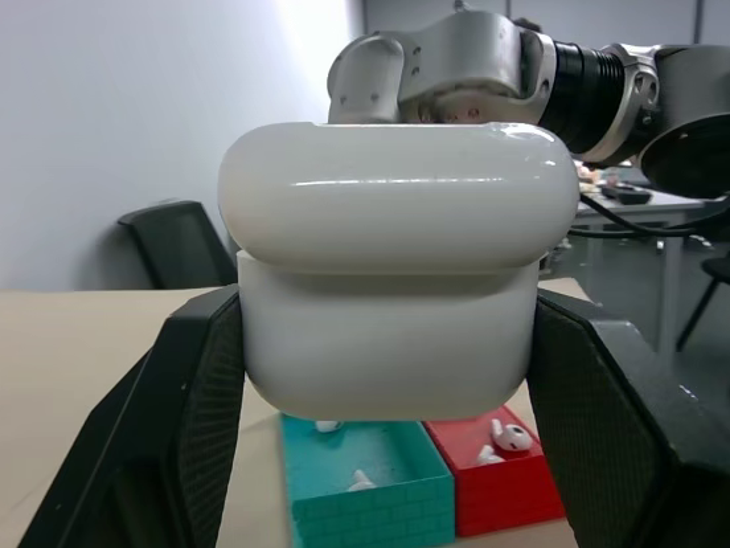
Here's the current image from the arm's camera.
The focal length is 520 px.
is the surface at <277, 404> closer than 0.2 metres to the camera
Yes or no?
yes

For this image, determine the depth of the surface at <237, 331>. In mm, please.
about 87 millimetres

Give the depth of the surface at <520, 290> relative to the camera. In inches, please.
about 3.3 inches

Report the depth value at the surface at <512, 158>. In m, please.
about 0.076 metres

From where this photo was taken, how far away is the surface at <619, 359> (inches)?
about 2.7 inches

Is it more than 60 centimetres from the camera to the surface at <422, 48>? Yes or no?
no

